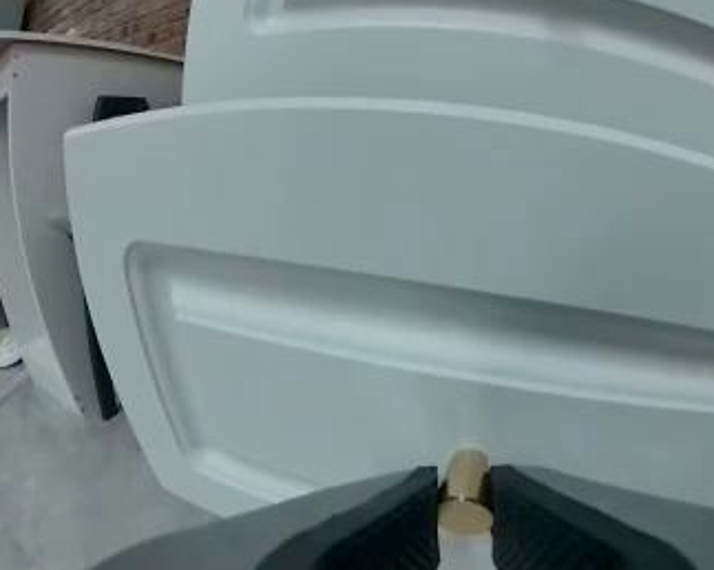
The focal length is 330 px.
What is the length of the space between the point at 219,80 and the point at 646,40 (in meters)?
0.218

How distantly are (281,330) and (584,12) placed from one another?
0.187m

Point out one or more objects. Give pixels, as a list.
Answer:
- knob (465,495)

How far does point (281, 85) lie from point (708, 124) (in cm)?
20.9

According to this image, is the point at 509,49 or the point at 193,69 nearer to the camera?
the point at 509,49

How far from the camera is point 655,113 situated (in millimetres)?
100

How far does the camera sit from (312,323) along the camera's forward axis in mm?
125

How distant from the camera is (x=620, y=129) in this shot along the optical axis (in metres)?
0.109

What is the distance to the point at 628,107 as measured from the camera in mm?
105

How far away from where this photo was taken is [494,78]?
126mm

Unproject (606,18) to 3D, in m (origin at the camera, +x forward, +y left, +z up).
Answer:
(0.099, -0.100, 0.124)

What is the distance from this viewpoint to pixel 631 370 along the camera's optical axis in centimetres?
8.5

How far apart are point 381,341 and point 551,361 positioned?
5.9cm

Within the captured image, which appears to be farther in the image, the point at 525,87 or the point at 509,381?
the point at 525,87

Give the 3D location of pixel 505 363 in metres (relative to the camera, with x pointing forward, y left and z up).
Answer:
(0.100, -0.048, -0.026)

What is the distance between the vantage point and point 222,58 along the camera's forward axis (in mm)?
174

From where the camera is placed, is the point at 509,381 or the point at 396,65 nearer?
the point at 509,381

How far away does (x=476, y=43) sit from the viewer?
0.408 ft
